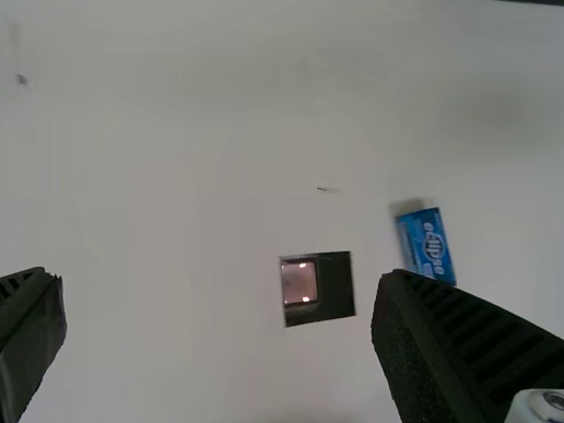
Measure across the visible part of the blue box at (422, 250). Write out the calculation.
Physical size: about 4.2 cm
Opposite edges: (404, 255), (447, 245)
Size in pixels = sqrt((447 - 404)^2 + (255 - 245)^2) = 44 px
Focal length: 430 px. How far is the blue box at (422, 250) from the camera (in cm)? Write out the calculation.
Distance from the camera = focal length * physical size / size in pixels = 430 * 4.2 / 44 = 41.0 cm
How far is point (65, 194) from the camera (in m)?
0.322
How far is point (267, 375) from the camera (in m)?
0.364
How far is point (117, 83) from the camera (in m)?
0.337
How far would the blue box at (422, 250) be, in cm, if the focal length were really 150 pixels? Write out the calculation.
Distance from the camera = focal length * physical size / size in pixels = 150 * 4.2 / 44 = 14.3 cm
